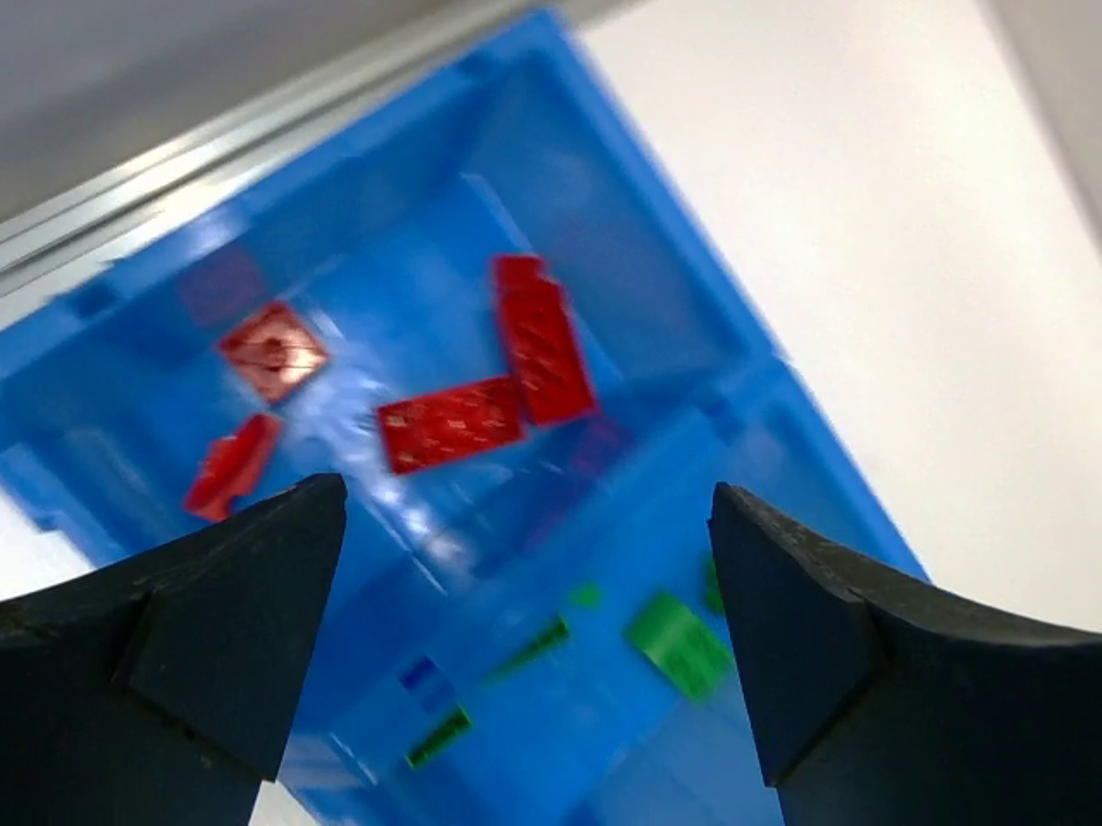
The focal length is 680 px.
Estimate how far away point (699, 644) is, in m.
0.35
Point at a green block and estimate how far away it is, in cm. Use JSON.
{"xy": [667, 632], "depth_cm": 34.5}
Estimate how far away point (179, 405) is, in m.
0.29
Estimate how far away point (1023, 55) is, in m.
0.45
